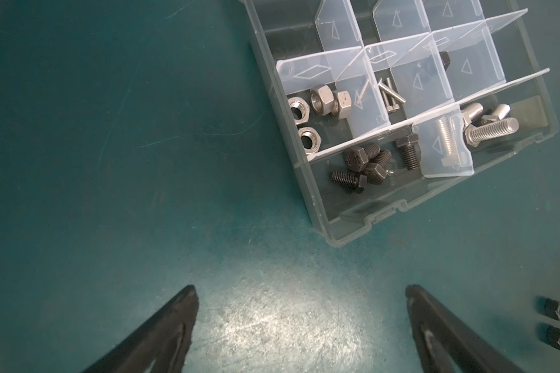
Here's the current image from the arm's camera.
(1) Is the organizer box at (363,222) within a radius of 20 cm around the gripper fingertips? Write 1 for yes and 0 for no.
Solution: 1
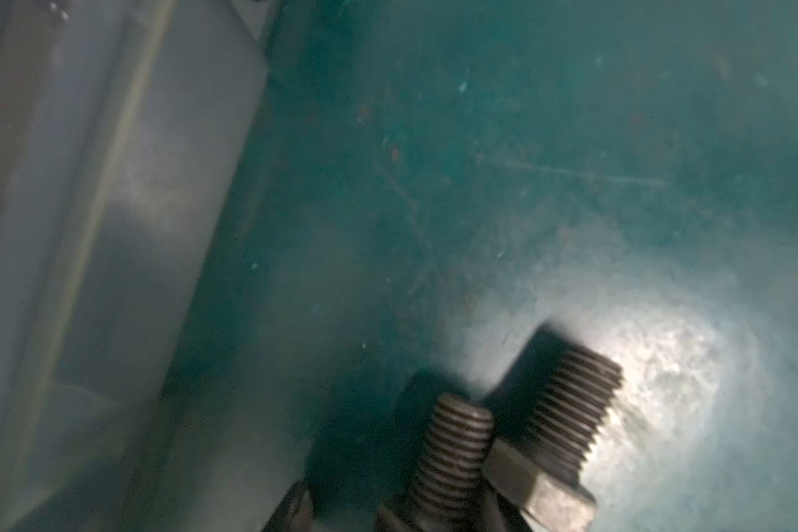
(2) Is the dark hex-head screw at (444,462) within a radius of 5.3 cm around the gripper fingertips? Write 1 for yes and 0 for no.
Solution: 1
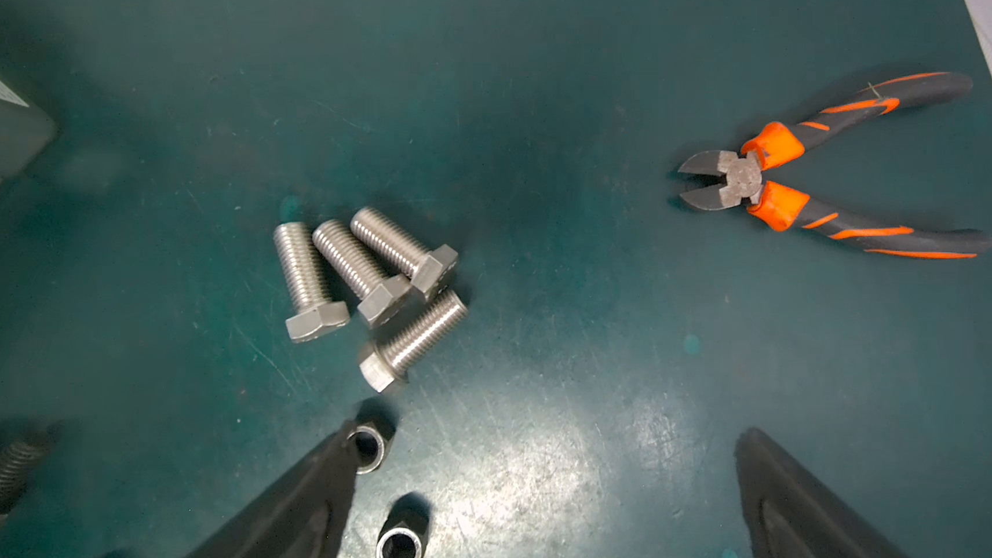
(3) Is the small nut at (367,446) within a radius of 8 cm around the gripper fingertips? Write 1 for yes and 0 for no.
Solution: 0
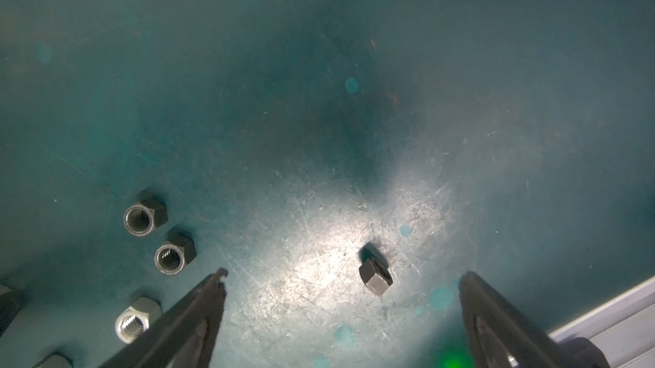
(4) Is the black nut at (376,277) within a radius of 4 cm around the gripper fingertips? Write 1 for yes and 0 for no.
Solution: 0
